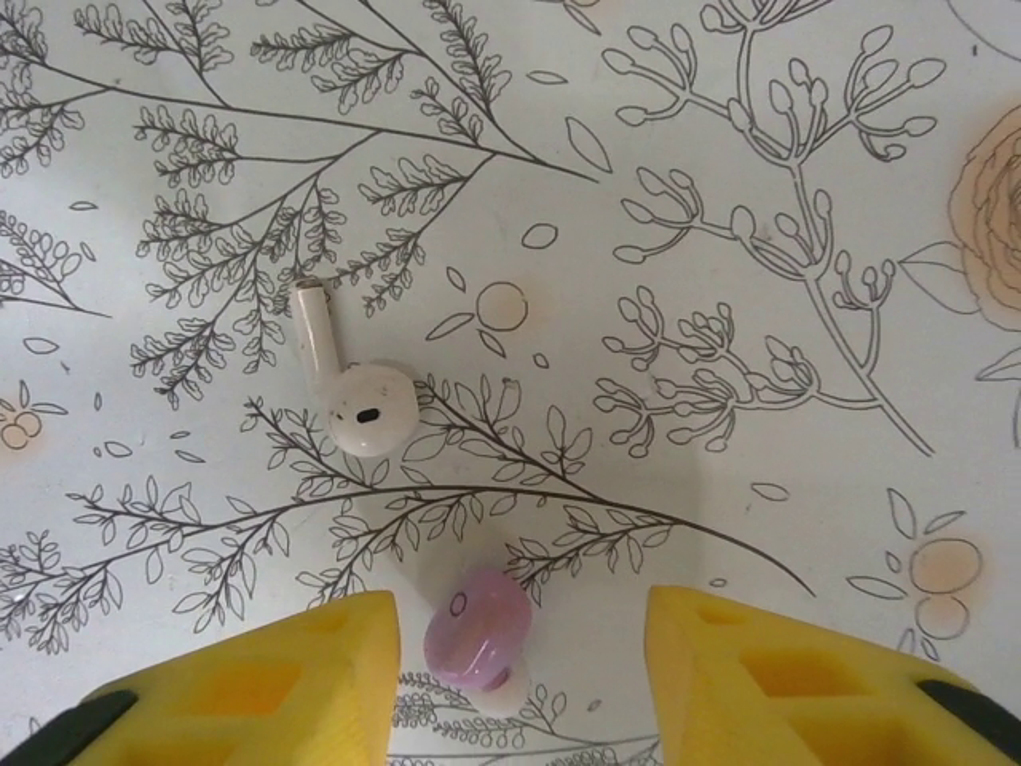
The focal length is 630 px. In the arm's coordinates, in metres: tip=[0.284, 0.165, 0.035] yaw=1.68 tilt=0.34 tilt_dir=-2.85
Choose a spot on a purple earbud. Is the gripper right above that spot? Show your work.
Purple earbud: at (487, 632)
Where the gripper would land: (529, 559)
Error right in the picture ≈ -0.007 m
Error up in the picture ≈ -0.010 m
Picture right, in the arm's axes = (cos(yaw), sin(yaw)) = (cos(1.68), sin(1.68)) = (-0.109, 0.994)
Picture up, in the arm's axes = (-sin(yaw), cos(yaw)) = (-0.994, -0.109)
Move = error right · picture right + error up · picture up = -0.007 · (-0.109, 0.994) + (-0.010) · (-0.994, -0.109) = (0.011, -0.006) m
New position = tip + move = (0.284, 0.165) + (0.011, -0.006) = (0.295, 0.159) m
Length of the move = √(0.011² + (-0.006)²) = 0.013 m
Lined up (within 0.02 m)? 0.013 < 0.02, so yes
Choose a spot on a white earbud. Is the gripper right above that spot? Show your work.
White earbud: at (359, 391)
Where the gripper would land: (529, 559)
Error right in the picture ≈ -0.027 m
Error up in the picture ≈ 0.033 m
Picture right, in the arm's axes = (cos(yaw), sin(yaw)) = (cos(1.68), sin(1.68)) = (-0.109, 0.994)
Picture up, in the arm's axes = (-sin(yaw), cos(yaw)) = (-0.994, -0.109)
Move = error right · picture right + error up · picture up = -0.027 · (-0.109, 0.994) + 0.033 · (-0.994, -0.109) = (-0.030, -0.030) m
New position = tip + move = (0.284, 0.165) + (-0.030, -0.030) = (0.254, 0.135) m
Length of the move = √((-0.030)² + (-0.030)²) = 0.042 m
Lined up (within 0.02 m)? 0.042 ≥ 0.02, so no
